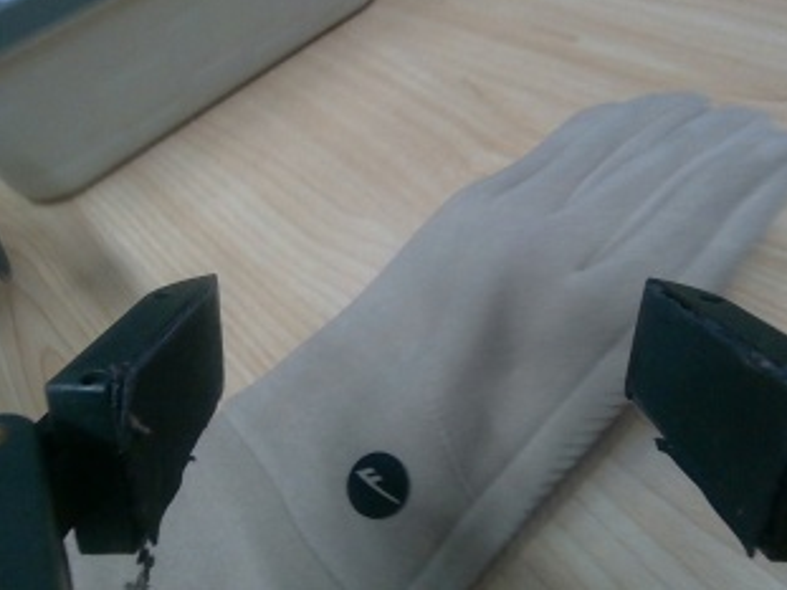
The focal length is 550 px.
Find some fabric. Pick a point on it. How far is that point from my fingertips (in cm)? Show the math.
Where the fingertips would meet: at (414, 317), depth: about 11.2 cm
Fabric: at (459, 378), depth: about 14.9 cm
Ahead = object depth - fingertip depth = 14.9 - 11.2 = 3.7 cm
Right of the fingertips: about 1.5 cm
Down from the fingertips: about 1.9 cm
Straight-line distance = sqrt(ahead^2 + right^2 + down^2) = sqrt(3.7^2 + 1.5^2 + 1.9^2) = 4.4 cm
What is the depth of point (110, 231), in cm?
25.5
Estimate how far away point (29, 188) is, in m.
0.27
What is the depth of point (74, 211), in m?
0.27
